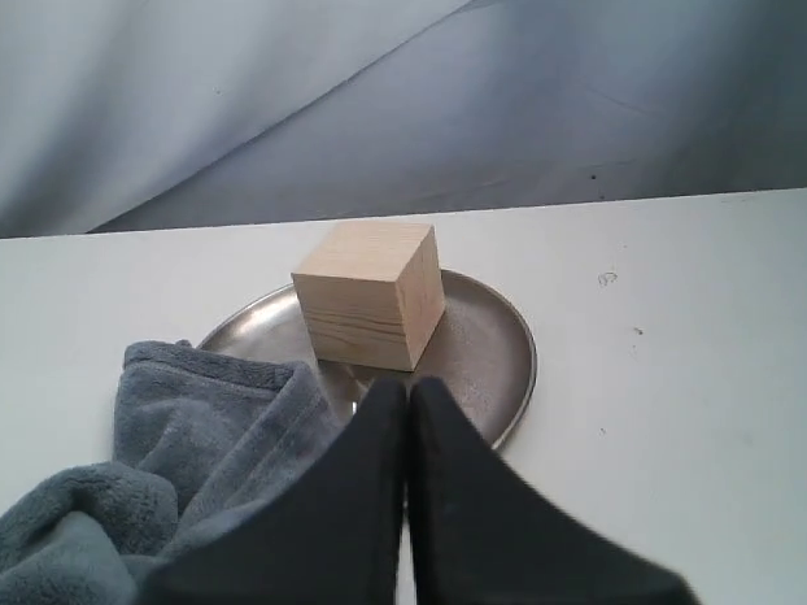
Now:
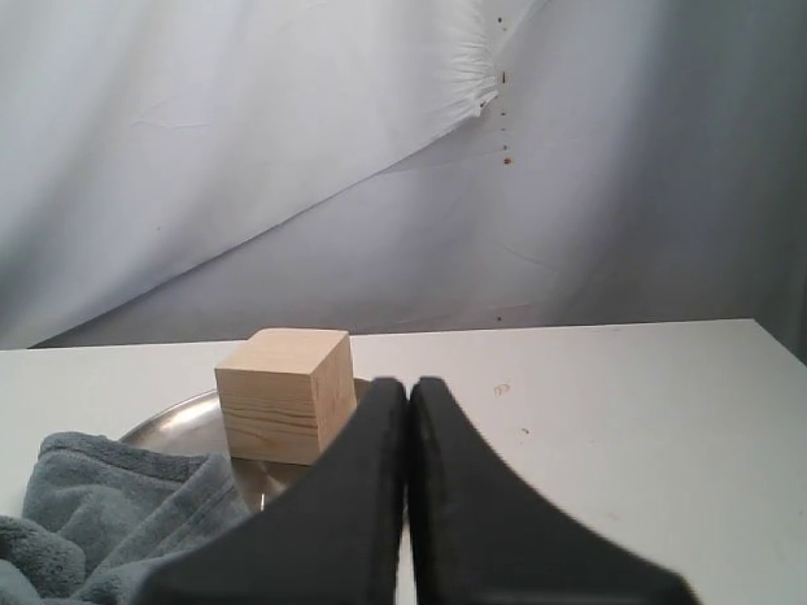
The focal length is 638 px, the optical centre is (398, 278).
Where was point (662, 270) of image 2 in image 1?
[794, 115]
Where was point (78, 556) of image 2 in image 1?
[169, 495]
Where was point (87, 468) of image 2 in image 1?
[172, 379]
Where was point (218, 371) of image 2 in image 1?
[295, 277]
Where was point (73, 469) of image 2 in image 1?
[158, 381]
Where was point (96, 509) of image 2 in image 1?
[185, 429]
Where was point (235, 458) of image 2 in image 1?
[322, 361]
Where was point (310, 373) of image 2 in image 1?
[394, 280]
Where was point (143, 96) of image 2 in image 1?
out of view
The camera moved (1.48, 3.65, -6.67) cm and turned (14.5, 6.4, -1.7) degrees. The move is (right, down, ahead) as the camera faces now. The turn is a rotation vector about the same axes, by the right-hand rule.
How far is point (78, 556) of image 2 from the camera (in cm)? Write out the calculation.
Same point in image 1: (169, 495)
Lens distortion: small
Without the rotation = (169, 495) rotated by (-14.5, -6.4, 1.7) degrees = (36, 706)
Shift in y = 706 - 556 = 150 px
Pixels from centre = 706 - 278 = 428 px
Depth = (focal length · move down - pixels from centre · move ahead) / shift = (638 · 3.65 - 428 · (-6.67)) / 150 = (2328.7 - (-2854.76)) / 150 = 5183.46 / 150 = 34.6 cm
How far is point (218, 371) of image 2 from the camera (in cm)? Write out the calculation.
Same point in image 1: (295, 277)
Lens distortion: small
Without the rotation = (295, 277) rotated by (-14.5, -6.4, 1.7) degrees = (213, 440)
Shift in y = 440 - 371 = 69 px
Pixels from centre = 440 - 278 = 162 px
Depth = (focal length · move down - pixels from centre · move ahead) / shift = (638 · 3.65 - 162 · (-6.67)) / 69 = (2328.7 - (-1080.54)) / 69 = 3409.24 / 69 = 49.4 cm
